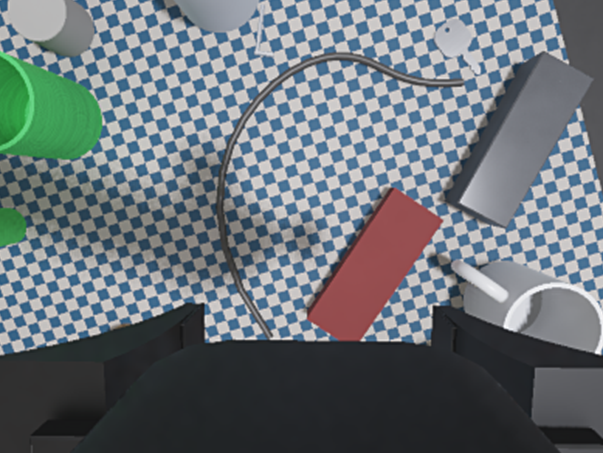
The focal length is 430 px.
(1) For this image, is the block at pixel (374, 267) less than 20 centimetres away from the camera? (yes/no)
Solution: No
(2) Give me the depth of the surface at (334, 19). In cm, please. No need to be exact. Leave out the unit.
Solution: 36
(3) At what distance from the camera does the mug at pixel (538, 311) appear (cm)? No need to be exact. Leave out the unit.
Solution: 37
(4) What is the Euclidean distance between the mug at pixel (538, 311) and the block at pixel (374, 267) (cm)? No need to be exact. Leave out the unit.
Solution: 16
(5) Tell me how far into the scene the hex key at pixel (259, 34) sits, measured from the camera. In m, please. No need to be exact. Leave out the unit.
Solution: 0.36
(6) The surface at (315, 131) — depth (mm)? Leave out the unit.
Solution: 371
